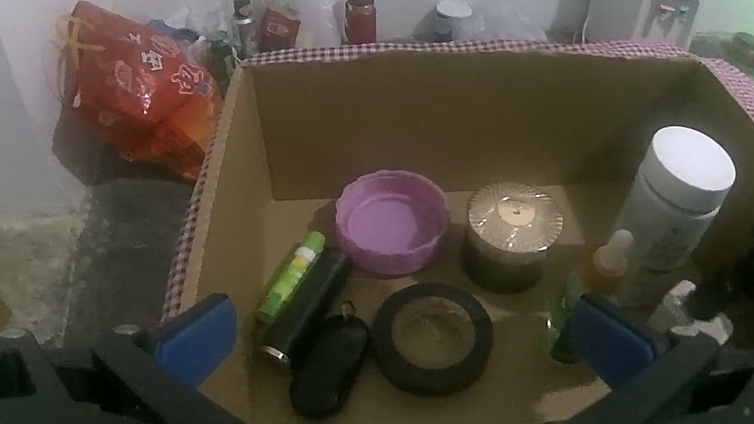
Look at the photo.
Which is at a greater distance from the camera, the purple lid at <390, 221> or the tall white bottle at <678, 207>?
The purple lid.

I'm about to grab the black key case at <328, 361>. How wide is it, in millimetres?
Around 28 mm.

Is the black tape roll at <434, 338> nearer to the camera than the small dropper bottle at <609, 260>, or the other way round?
The small dropper bottle.

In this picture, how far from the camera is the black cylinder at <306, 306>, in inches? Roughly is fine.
Around 11 in.

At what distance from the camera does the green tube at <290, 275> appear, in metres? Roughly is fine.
Around 0.29 m.

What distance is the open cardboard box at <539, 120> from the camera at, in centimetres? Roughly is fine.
Around 35 cm.

